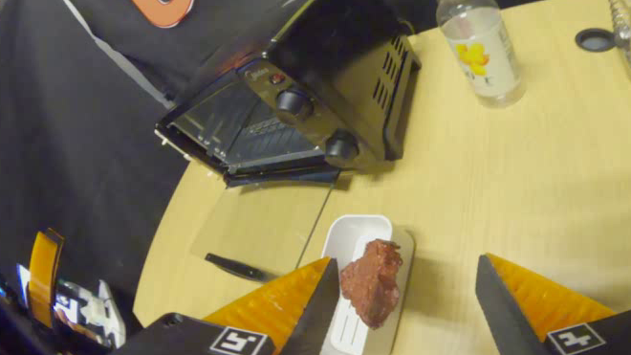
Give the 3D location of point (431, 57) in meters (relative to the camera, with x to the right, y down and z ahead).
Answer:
(0.177, -0.215, 0.426)

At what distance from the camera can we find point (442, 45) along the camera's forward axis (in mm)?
425

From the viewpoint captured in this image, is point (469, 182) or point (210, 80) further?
point (210, 80)

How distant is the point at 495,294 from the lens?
4.03 inches

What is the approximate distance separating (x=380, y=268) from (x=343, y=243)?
141 mm

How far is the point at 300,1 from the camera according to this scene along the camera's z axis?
0.979ft

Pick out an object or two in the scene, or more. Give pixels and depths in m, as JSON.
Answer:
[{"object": "white rectangular dish", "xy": [351, 241], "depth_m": 0.310}]

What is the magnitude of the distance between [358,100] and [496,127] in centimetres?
15.2

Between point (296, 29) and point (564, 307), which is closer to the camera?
point (564, 307)

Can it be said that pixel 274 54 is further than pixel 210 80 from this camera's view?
No

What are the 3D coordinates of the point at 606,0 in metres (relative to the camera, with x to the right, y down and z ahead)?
(0.423, -0.305, 0.224)

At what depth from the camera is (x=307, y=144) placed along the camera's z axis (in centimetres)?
41.8

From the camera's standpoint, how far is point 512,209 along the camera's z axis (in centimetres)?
22.5

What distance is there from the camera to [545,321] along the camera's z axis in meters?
0.070

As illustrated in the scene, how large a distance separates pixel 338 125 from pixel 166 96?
88.9cm

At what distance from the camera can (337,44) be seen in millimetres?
291

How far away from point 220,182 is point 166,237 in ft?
0.968

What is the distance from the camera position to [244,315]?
103mm
